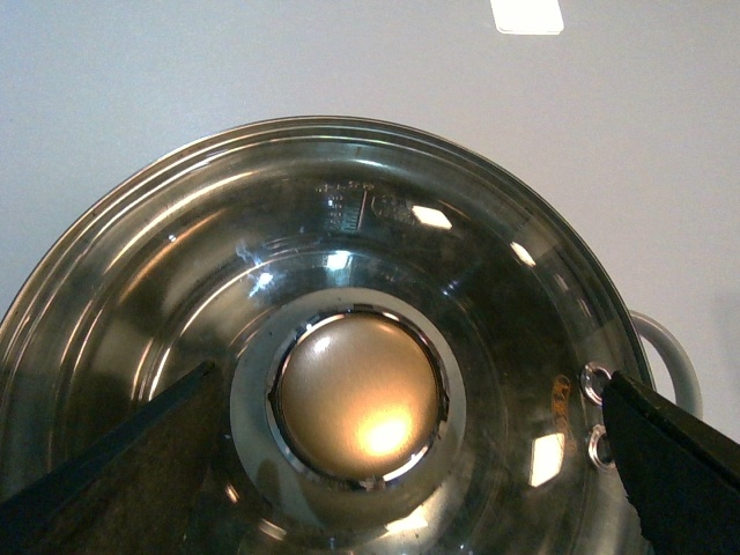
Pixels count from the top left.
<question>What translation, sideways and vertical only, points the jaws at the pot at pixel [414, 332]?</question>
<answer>right: 0.1 centimeters; up: 0.7 centimeters</answer>
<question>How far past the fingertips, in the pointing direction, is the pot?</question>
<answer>0.9 centimeters</answer>
